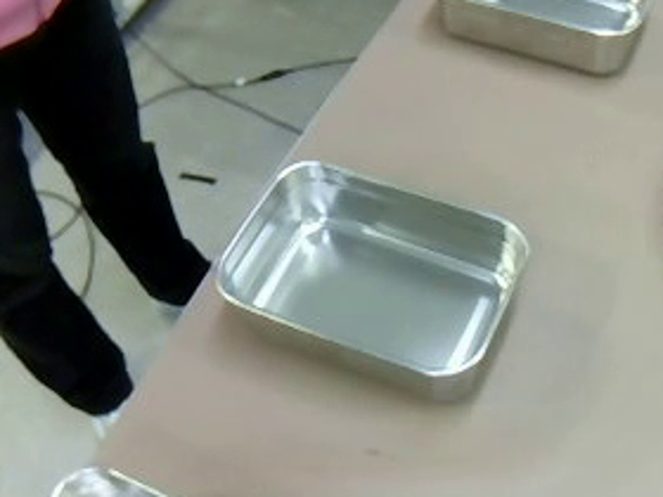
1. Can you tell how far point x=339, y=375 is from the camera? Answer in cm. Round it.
I'd estimate 56 cm.
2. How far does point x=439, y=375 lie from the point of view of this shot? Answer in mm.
The camera is 500 mm from point x=439, y=375.
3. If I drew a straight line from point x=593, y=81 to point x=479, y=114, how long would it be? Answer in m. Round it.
Around 0.11 m.
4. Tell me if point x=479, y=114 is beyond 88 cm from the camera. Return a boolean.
False
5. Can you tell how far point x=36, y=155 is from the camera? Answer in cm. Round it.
Its depth is about 204 cm.
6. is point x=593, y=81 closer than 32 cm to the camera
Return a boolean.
False
